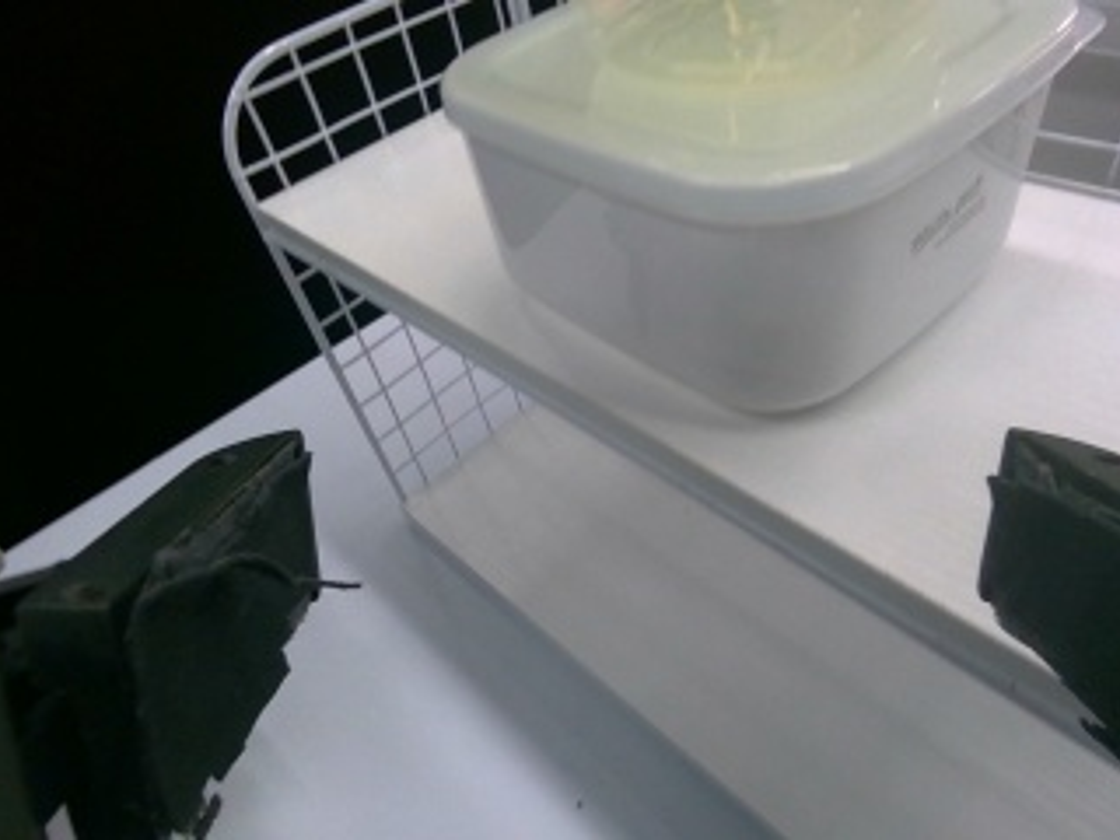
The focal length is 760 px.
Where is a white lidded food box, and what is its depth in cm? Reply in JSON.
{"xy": [754, 194], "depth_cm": 13.0}
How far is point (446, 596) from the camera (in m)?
0.400
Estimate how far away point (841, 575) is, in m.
0.152
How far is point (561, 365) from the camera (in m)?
0.202
